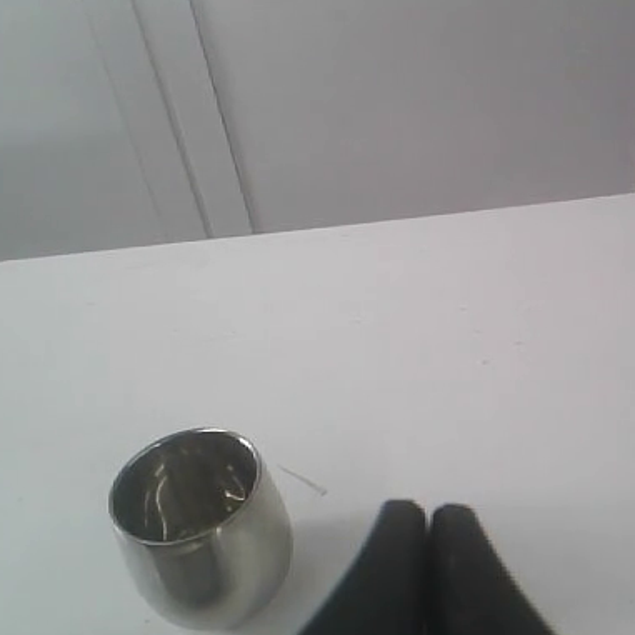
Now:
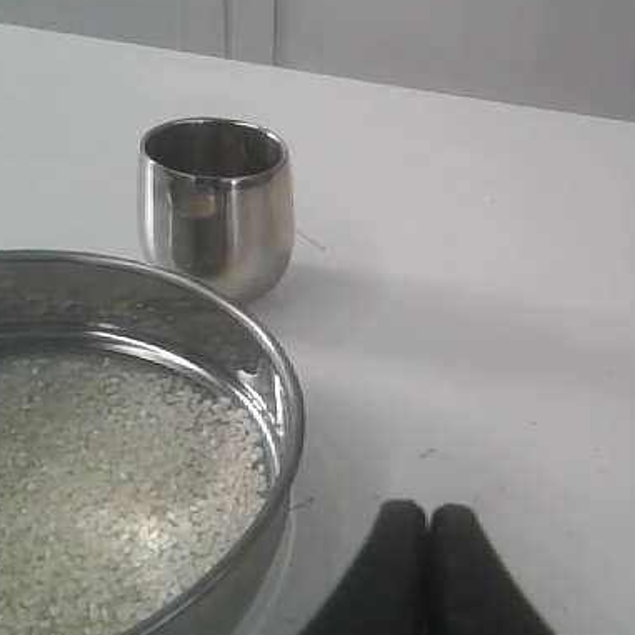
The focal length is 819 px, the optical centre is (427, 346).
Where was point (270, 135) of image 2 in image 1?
[243, 441]
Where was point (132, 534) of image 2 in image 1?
out of view
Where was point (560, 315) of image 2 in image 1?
[582, 514]
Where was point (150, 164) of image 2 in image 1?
[124, 533]
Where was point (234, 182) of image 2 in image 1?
[215, 529]
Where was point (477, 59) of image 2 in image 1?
[434, 116]
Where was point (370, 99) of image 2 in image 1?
[336, 252]
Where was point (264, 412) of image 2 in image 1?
out of view
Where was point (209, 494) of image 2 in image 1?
out of view
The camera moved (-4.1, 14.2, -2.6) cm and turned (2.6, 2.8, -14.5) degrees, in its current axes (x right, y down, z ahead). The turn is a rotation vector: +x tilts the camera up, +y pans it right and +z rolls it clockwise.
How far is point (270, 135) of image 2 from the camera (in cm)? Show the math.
Same point in image 1: (243, 441)
Lens distortion: small
Corrected for the turn = (243, 441) rotated by (-2.6, -2.8, 14.5) degrees = (177, 425)
Disparity in y = 425 - 135 = 290 px
Pixels from centre = 425 - 346 = 79 px
Depth = (focal length * move down - pixels from centre * move ahead) / disparity = (819 * 14.2 - 79 * (-2.6)) / 290 = (11629.8 - (-205.4)) / 290 = 11835.2 / 290 = 40.8 cm
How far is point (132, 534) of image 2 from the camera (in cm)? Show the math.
Same point in image 1: out of view, so can't triangulate
Depth by eye: about 30.0 cm
